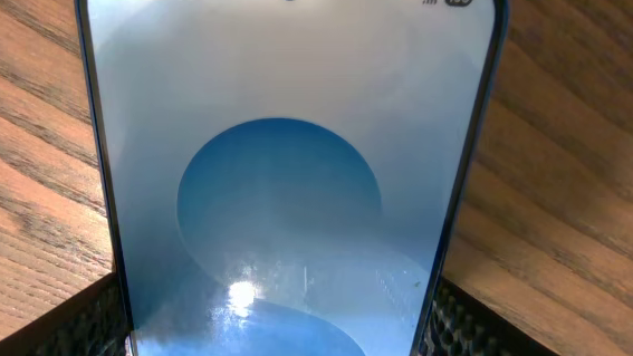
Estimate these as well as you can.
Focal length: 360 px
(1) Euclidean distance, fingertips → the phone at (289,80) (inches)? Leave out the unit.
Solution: 2.3
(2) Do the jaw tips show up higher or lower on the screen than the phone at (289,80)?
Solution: lower
